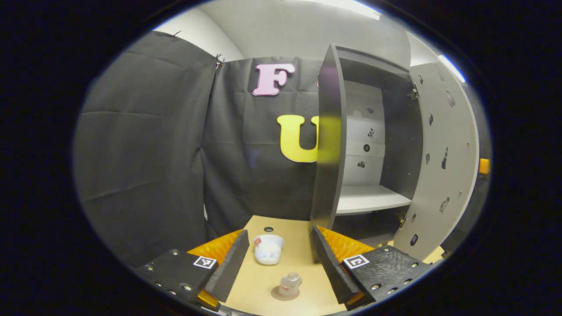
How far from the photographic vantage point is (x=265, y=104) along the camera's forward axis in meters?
0.849

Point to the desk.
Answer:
[263, 285]

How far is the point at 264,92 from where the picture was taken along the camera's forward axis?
85.0 centimetres

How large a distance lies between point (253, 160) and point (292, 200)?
1.264ft

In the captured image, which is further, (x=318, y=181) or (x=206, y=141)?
(x=206, y=141)

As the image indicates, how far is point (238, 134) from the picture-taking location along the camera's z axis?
865 mm

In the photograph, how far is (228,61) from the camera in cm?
84.6

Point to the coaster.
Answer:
(281, 294)

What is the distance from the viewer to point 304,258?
500mm

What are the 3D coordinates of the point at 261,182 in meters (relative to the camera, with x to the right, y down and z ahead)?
(-0.116, 0.157, 0.878)

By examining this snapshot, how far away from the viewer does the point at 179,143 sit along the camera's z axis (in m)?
0.669

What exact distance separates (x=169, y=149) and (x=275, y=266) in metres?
0.861

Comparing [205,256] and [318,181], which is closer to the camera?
[205,256]

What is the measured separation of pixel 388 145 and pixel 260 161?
76.0 centimetres

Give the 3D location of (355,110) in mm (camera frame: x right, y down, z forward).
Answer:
(391, -296, 611)

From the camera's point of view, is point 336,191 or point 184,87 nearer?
point 336,191

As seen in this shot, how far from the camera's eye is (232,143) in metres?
0.863

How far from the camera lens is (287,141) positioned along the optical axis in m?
0.838

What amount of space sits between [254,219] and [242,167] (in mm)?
408
